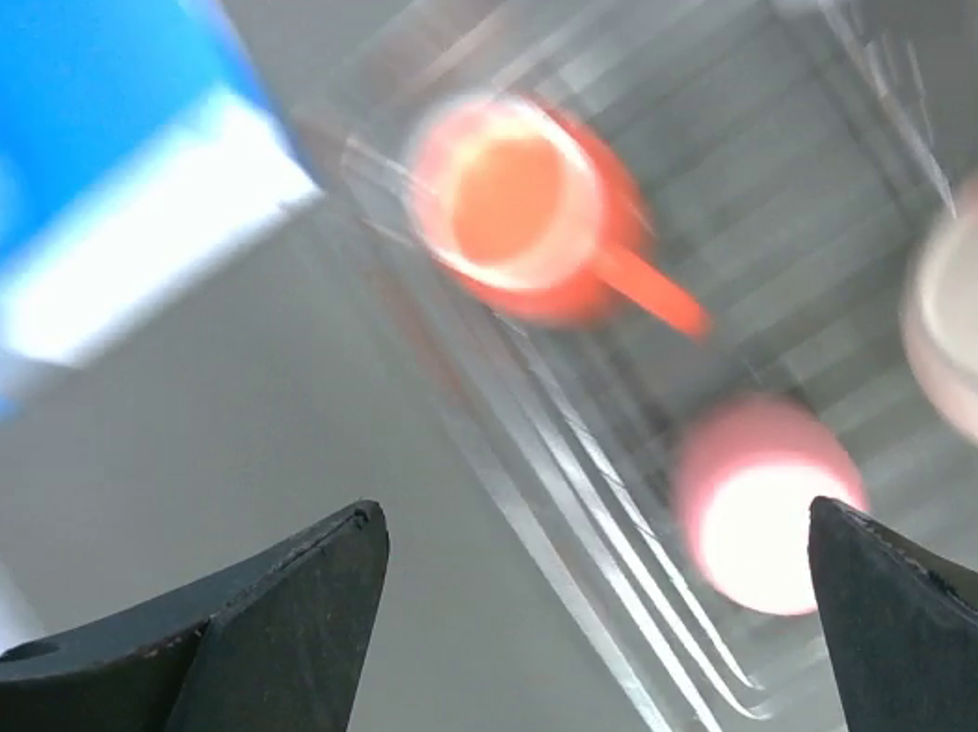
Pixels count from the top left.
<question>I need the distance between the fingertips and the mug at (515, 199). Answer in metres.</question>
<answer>around 0.137 metres</answer>
